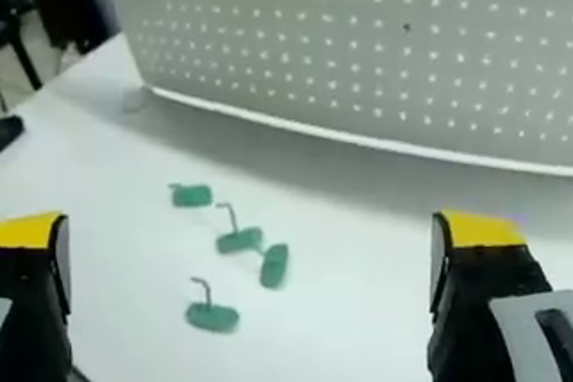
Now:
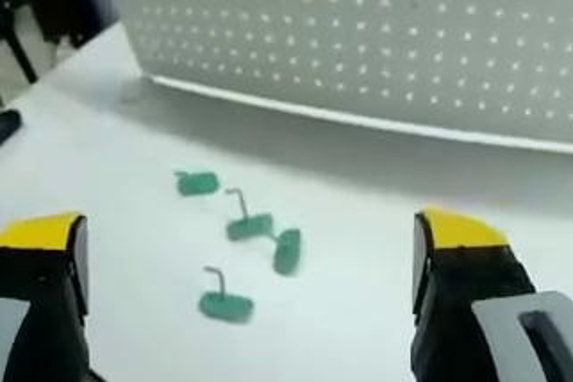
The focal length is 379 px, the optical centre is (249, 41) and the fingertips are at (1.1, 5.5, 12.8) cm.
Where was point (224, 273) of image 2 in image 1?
[210, 285]
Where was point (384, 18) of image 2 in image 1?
[377, 38]
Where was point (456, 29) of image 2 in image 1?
[449, 50]
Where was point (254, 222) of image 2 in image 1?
[243, 235]
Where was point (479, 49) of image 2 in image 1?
[472, 70]
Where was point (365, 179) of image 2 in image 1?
[356, 197]
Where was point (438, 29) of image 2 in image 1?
[431, 50]
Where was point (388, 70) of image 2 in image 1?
[381, 89]
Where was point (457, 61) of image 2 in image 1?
[451, 82]
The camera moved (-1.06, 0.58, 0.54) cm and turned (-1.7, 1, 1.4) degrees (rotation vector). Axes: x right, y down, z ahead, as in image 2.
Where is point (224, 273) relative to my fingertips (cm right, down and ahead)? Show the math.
In image 1: (210, 285)
Lens distortion: too large to triangulate
Estimated depth ≈ 28.4 cm
Right of the camera ≈ -2.2 cm
Down from the camera ≈ 20.2 cm
From the fingertips = (right, down, depth) - fingertips = (-2.2, 20.2, 28.4) - (1.1, 5.5, 12.8) = (-3.3, 14.7, 15.6) cm
Is that point where the fingertips would close? no
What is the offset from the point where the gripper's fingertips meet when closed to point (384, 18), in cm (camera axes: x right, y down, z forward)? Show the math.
In image 1: (377, 38)
Lens distortion: too large to triangulate
Estimated depth ≈ 33.1 cm
Right of the camera ≈ 12.3 cm
Down from the camera ≈ -2.1 cm
From the fingertips = (right, down, depth) - fingertips = (12.3, -2.1, 33.1) - (1.1, 5.5, 12.8) = (11.2, -7.6, 20.3) cm
Is that point where the fingertips would close? no
